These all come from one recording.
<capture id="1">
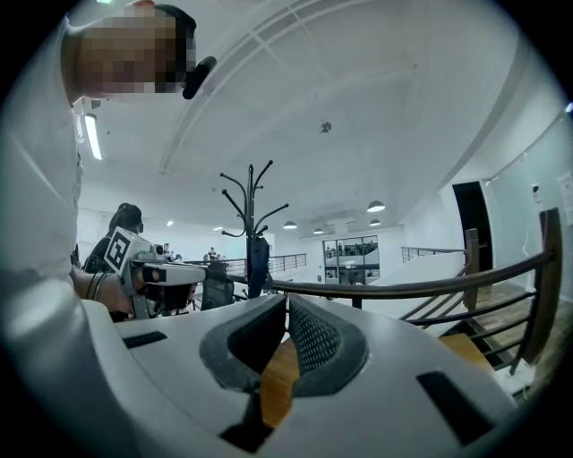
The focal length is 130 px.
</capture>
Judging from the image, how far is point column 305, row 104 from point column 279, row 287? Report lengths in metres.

2.74

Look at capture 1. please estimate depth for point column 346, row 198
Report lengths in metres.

5.01

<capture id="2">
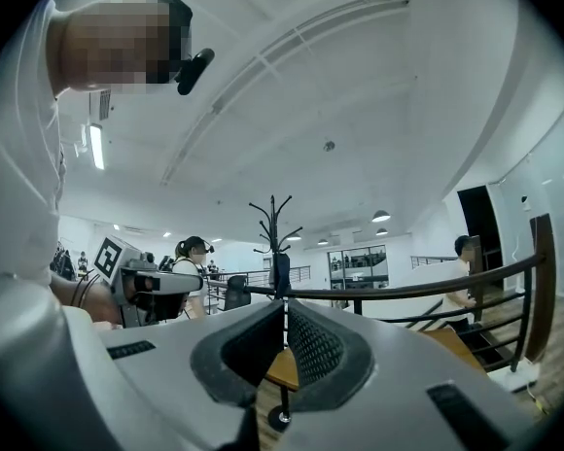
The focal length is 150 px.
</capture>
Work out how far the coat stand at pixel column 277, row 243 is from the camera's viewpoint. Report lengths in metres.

0.96

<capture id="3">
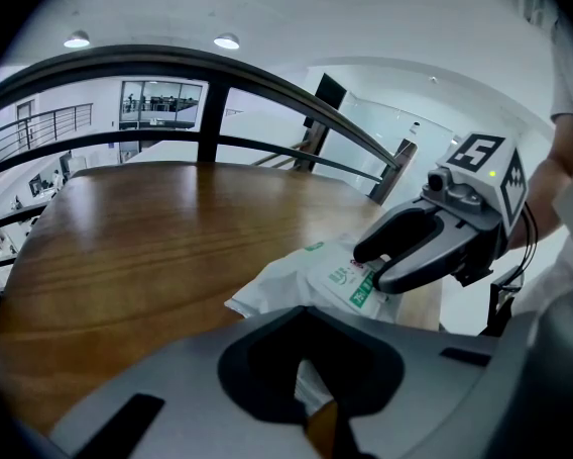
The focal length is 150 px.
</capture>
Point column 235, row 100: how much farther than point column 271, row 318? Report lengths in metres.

3.95

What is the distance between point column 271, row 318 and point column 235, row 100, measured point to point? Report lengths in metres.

6.00

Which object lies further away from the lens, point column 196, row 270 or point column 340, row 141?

point column 340, row 141

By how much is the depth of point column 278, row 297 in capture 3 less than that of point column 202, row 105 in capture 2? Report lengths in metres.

1.55

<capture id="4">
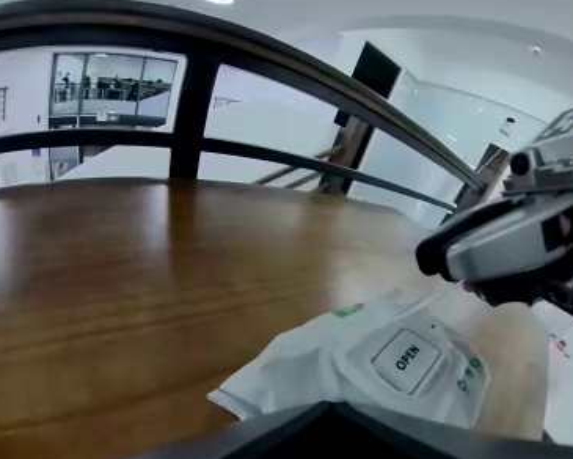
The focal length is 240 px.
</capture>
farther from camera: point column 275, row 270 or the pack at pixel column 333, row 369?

point column 275, row 270

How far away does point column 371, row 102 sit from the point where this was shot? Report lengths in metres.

0.61

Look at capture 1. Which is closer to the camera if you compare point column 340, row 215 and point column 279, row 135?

point column 279, row 135

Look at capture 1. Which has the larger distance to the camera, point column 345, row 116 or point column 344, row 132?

point column 344, row 132

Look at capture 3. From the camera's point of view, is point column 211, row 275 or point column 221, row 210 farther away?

point column 221, row 210

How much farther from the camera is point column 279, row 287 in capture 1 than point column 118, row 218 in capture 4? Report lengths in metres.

0.74

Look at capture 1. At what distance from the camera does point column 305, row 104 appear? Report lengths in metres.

1.80

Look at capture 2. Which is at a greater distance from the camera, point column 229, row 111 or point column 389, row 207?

point column 389, row 207

